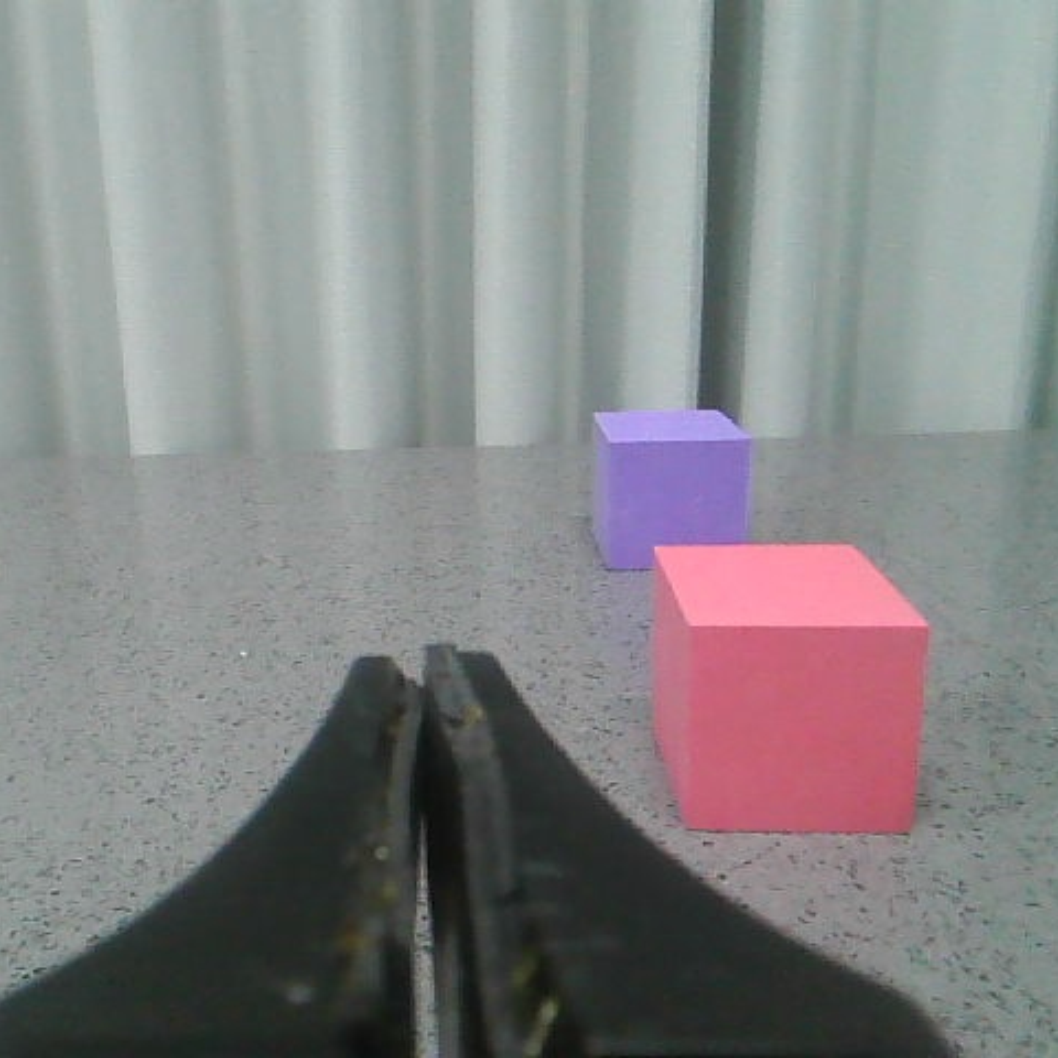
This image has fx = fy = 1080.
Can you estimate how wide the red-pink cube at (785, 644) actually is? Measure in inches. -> About 3.0 inches.
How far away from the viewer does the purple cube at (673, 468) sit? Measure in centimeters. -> About 47.2 centimeters.
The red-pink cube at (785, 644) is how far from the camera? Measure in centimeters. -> About 27.7 centimeters.
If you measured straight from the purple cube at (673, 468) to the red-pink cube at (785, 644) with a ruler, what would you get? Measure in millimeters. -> About 201 millimeters.
